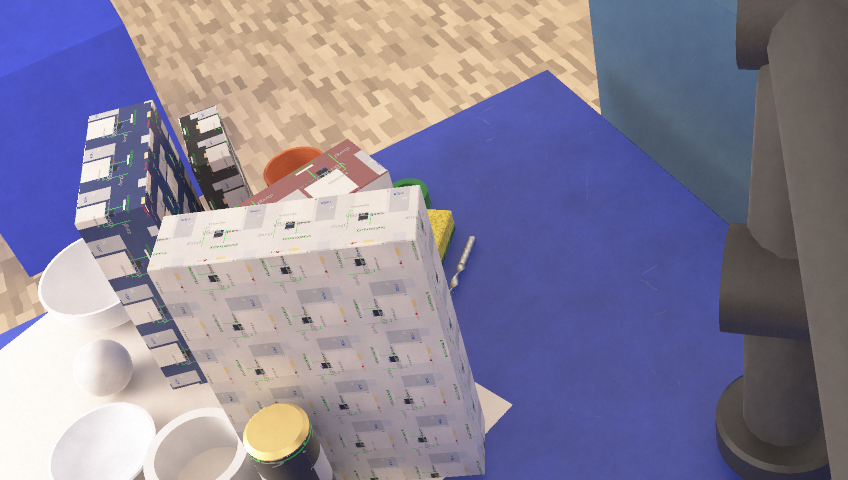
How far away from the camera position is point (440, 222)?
110.6 cm

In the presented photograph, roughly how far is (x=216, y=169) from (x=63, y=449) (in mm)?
299

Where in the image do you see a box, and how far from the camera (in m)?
[130,219], 0.898 m

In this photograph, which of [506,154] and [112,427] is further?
[506,154]

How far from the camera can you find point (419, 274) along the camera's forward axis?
740mm

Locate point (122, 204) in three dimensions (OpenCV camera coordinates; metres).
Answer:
(-0.253, -0.030, 0.897)

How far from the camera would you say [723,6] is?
40.45 inches

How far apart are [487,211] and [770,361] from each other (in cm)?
43.2

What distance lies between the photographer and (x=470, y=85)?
279.7 cm

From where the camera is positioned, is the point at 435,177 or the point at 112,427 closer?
the point at 112,427

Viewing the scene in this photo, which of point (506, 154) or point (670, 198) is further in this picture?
point (506, 154)

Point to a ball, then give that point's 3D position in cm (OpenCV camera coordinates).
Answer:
[102, 368], at (-30.8, 12.3, 102.6)

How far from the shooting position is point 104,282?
1.18m

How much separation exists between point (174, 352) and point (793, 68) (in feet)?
2.06

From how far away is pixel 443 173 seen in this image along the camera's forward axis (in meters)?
1.20

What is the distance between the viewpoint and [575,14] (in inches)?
115.37

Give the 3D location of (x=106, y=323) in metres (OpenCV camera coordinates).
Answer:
(-0.323, 0.085, 1.090)

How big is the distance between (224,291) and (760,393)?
1.326 ft

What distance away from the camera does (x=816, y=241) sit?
56.0 cm
